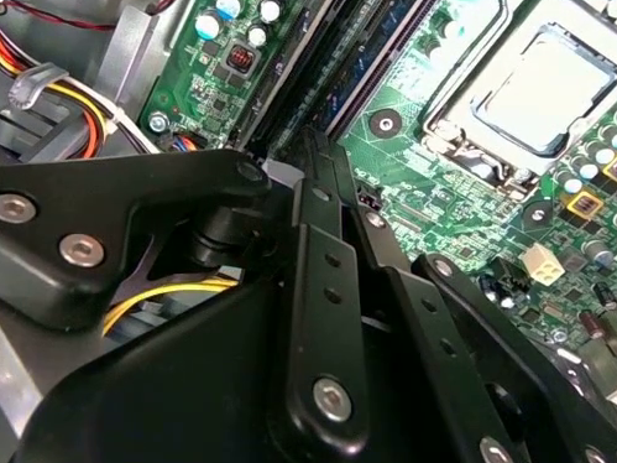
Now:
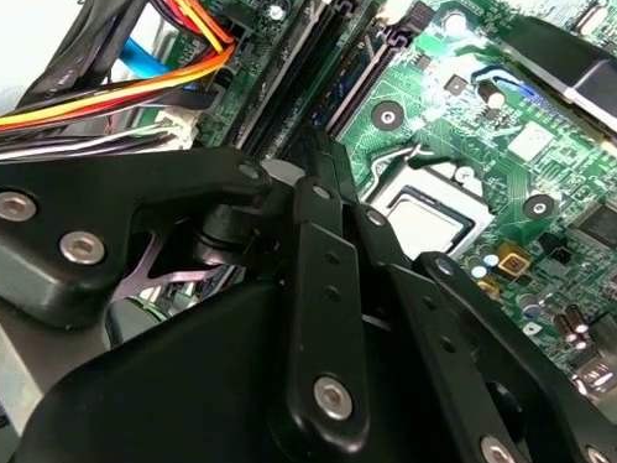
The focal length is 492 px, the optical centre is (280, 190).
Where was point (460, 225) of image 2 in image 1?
[606, 78]
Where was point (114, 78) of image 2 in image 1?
out of view
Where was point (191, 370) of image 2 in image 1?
on the gripper
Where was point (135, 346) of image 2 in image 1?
on the gripper
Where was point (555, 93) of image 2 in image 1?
out of view
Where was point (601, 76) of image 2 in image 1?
out of view
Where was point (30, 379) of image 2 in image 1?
on the gripper
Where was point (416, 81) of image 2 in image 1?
out of view
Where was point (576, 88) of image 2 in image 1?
out of view
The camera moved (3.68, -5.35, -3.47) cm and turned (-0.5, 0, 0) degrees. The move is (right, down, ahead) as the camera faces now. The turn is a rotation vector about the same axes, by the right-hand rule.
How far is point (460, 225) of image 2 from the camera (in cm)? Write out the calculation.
Same point in image 1: (606, 78)
Lens distortion: small
Corrected for the turn = (606, 78) rotated by (0.5, 0, 0) degrees = (607, 73)
Disparity in y = 73 - 225 = -152 px
Pixels from centre = 73 - 190 = -117 px
Depth = (focal length * move down - pixels from centre * move ahead) / disparity = (492 * (-5.35) - (-117) * (-3.47)) / (-152) = (-2632.2 - 405.99) / (-152) = -3038.19 / (-152) = 20.0 cm
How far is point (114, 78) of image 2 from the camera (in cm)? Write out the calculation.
Same point in image 1: out of view, so can't triangulate
Depth: about 14.1 cm
